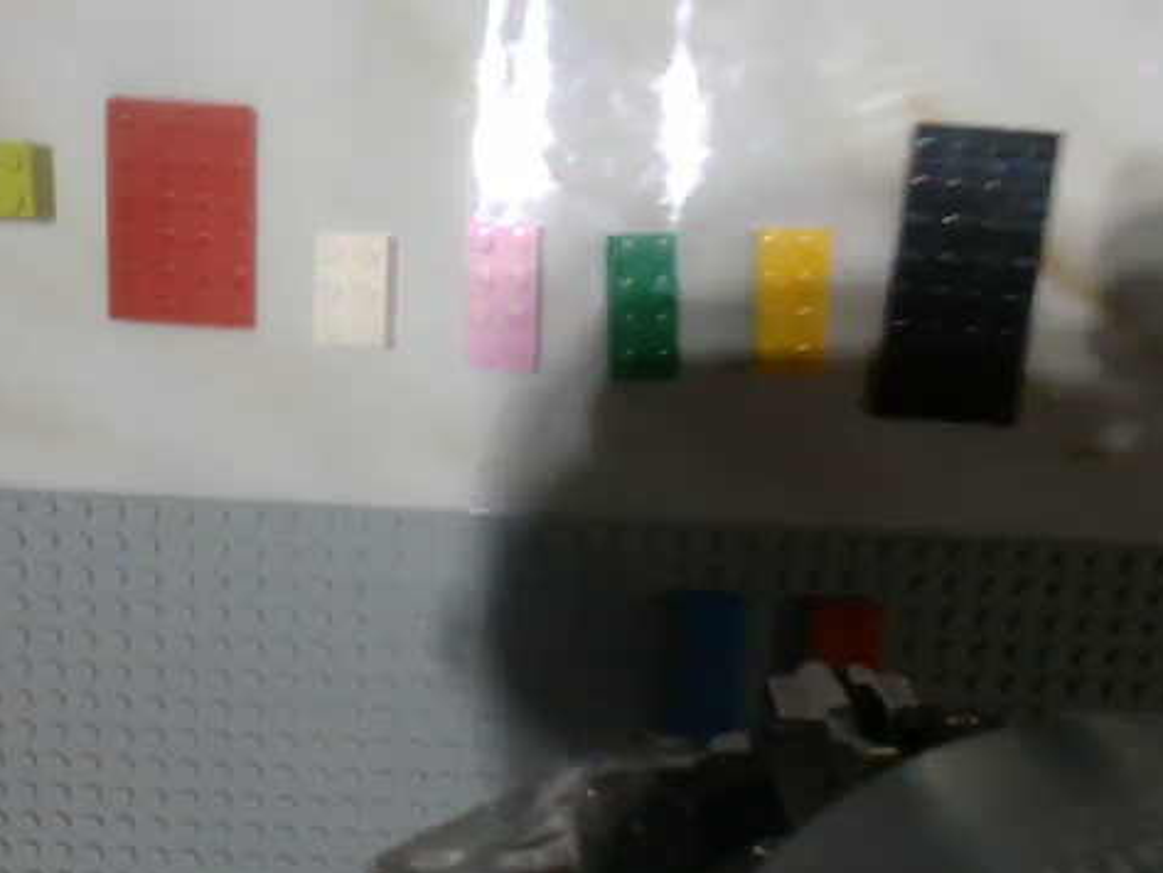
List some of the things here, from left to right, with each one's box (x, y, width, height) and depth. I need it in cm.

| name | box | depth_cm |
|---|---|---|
| red lego brick | [106, 98, 150, 229] | 27.8 |
| white lego brick | [312, 234, 84, 115] | 28.3 |
| pink lego brick | [467, 221, 74, 150] | 28.5 |
| green lego brick | [607, 234, 74, 147] | 28.5 |
| blue lego brick | [661, 593, 86, 150] | 29.8 |
| yellow lego brick | [755, 229, 76, 147] | 28.8 |
| red lego brick | [806, 598, 79, 73] | 29.9 |
| black lego brick | [868, 125, 192, 300] | 29.3 |

